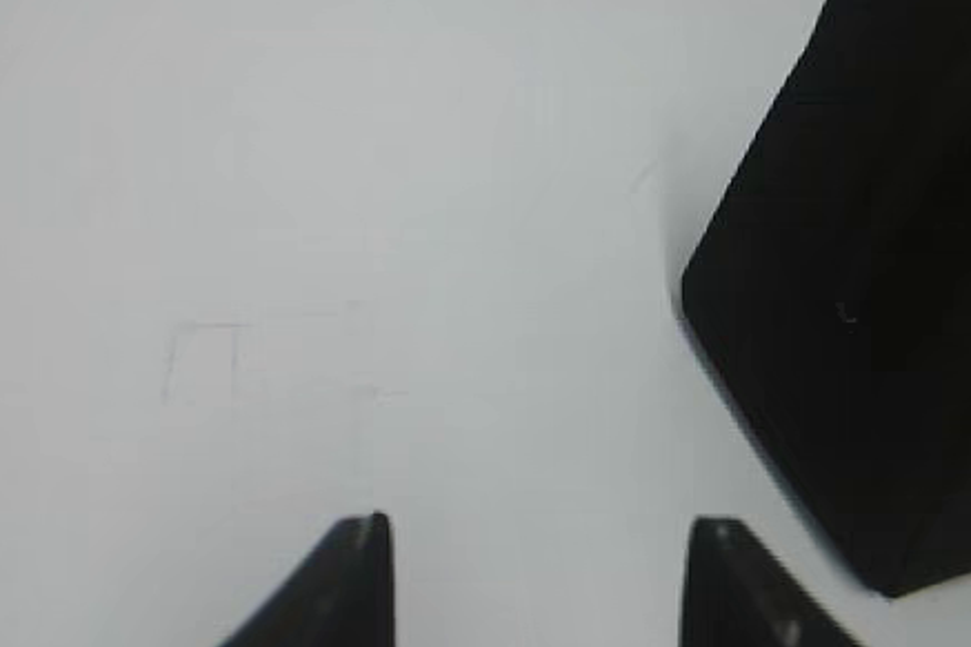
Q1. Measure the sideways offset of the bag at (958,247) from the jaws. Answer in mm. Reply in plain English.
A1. The sideways correction needed to align the end effector with the bag at (958,247) is 116 mm right.

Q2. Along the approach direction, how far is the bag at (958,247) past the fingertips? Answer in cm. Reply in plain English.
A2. The fingertips would draw level with the bag at (958,247) after a forward move of 18.5 cm.

